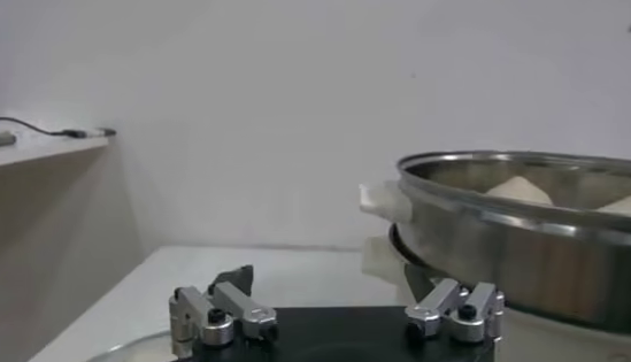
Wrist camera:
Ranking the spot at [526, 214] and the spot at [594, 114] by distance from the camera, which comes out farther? spot at [594, 114]
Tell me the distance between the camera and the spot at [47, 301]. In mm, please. 777
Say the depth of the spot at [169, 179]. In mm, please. 715
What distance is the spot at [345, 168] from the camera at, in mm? 695
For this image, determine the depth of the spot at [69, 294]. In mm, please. 772
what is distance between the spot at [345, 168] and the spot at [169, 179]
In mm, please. 334
